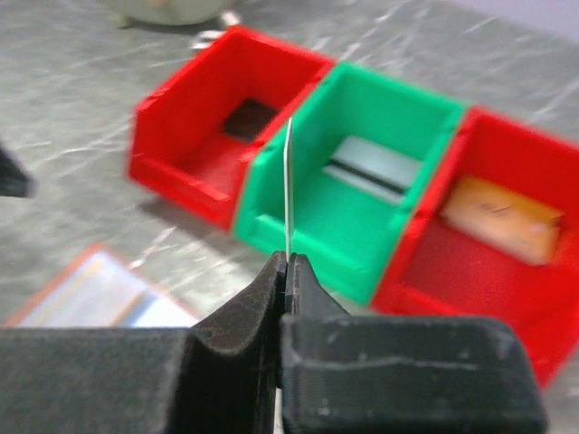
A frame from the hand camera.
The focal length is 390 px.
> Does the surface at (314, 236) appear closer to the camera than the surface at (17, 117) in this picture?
Yes.
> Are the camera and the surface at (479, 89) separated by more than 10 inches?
Yes.
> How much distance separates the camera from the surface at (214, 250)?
13.6 inches.
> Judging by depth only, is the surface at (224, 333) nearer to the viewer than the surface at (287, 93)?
Yes.
